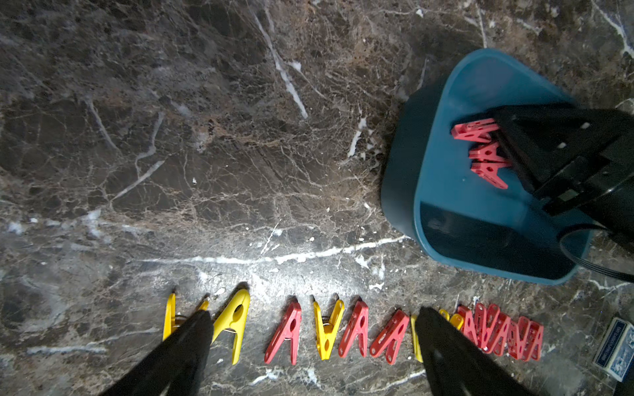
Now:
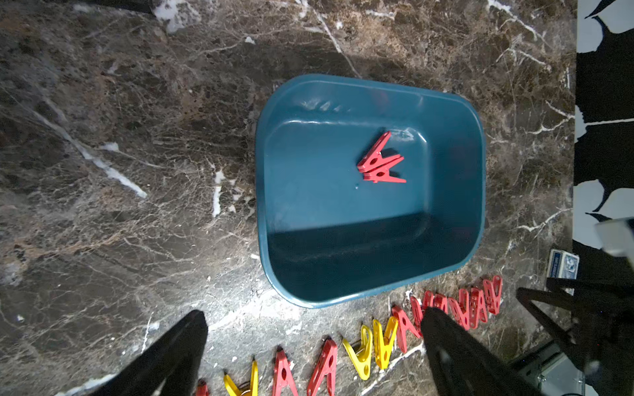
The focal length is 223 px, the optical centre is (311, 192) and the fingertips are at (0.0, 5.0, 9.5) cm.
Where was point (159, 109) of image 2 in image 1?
[338, 47]
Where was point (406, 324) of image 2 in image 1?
[470, 326]
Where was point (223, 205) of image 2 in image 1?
[357, 150]
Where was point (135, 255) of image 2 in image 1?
[284, 165]
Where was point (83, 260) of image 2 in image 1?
[248, 152]
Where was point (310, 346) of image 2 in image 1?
[383, 309]
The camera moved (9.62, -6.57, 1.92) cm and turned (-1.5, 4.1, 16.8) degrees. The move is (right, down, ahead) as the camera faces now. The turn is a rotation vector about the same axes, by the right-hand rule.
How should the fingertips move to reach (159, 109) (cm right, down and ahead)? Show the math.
Same point in image 1: (338, 47)
Lens distortion: small
Without the rotation = (338, 47) rotated by (1.5, -4.1, -16.8) degrees = (278, 39)
Disparity in x = 278 - 159 = 119 px
Pixels from centre = 278 - 311 = -33 px
Depth = (focal length × move right - pixels from centre × move ahead) / disparity = (223 × 9.62 - (-33) × 1.92) / 119 = (2145.26 - (-63.36)) / 119 = 2208.62 / 119 = 18.6 cm
Right of the camera ≈ -12.7 cm
Down from the camera ≈ -6.5 cm
Offset = (right, down, depth) - fingertips = (-12.7, -6.5, 18.6) - (0.0, 5.0, 9.5) = (-12.7, -11.5, 9.1) cm
Is that point where the fingertips would close? no
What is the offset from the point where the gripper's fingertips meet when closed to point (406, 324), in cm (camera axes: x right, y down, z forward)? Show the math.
Same point in image 1: (470, 326)
Lens distortion: small
Without the rotation = (470, 326) rotated by (1.5, -4.1, -16.8) degrees = (474, 266)
Disparity in x = 474 - 406 = 68 px
Pixels from centre = 474 - 311 = 163 px
Depth = (focal length × move right - pixels from centre × move ahead) / disparity = (223 × 9.62 - 163 × 1.92) / 68 = (2145.26 - 312.96) / 68 = 1832.3 / 68 = 26.9 cm
Right of the camera ≈ 11.5 cm
Down from the camera ≈ 15.0 cm
Offset = (right, down, depth) - fingertips = (11.5, 15.0, 26.9) - (0.0, 5.0, 9.5) = (11.5, 10.0, 17.4) cm
Is that point where the fingertips would close? no
